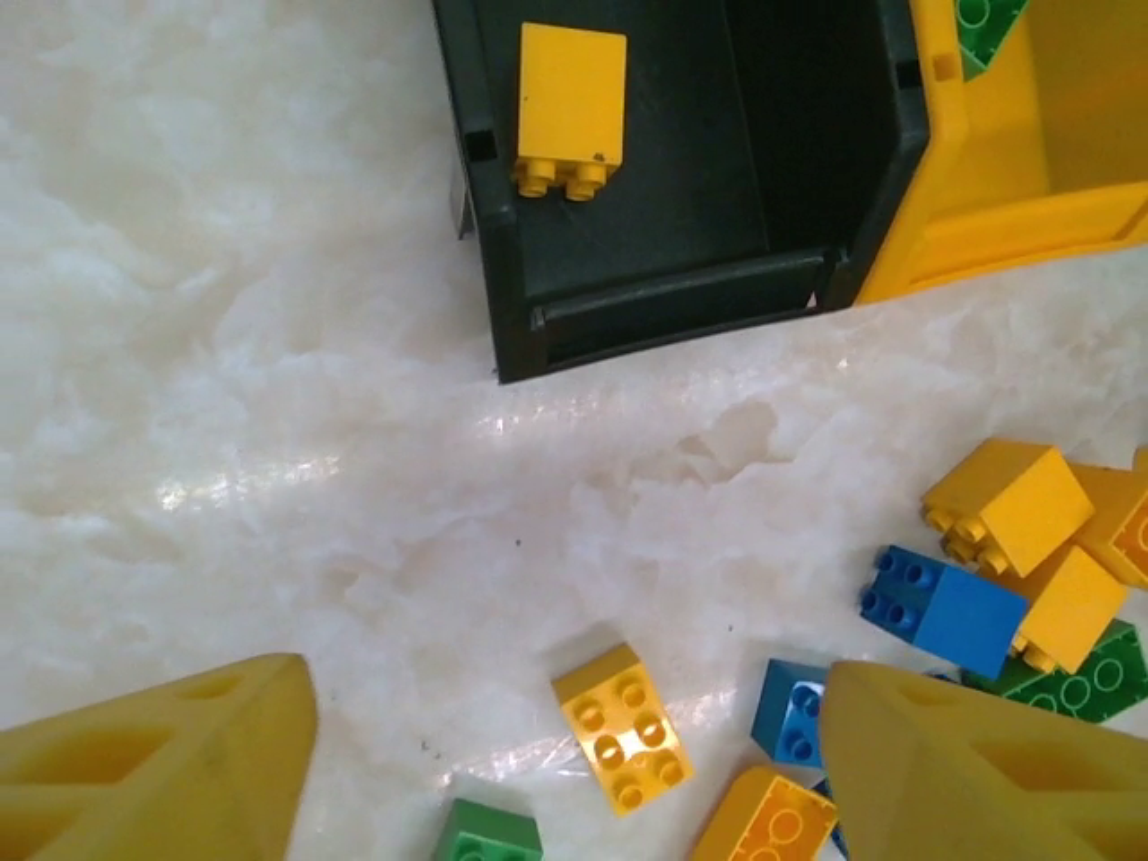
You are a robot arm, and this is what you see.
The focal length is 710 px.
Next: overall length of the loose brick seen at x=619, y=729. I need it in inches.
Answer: 2.0 inches.
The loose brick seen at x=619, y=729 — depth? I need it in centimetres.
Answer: 24.2 centimetres.
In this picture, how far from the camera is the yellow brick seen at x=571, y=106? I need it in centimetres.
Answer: 20.8 centimetres.
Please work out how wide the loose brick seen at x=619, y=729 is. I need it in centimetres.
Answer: 3.1 centimetres.
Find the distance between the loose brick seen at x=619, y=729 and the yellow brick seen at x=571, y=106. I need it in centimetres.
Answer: 20.2 centimetres.
